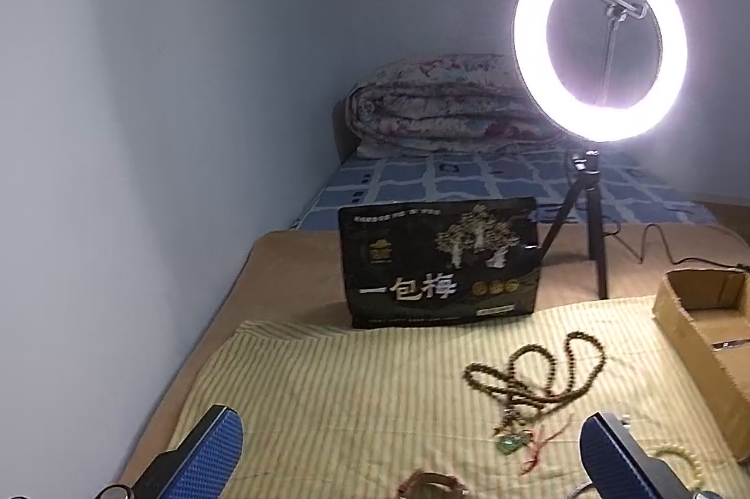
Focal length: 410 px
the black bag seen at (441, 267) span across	15 cm.
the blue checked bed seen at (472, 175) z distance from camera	106 cm.
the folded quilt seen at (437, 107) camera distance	119 cm.
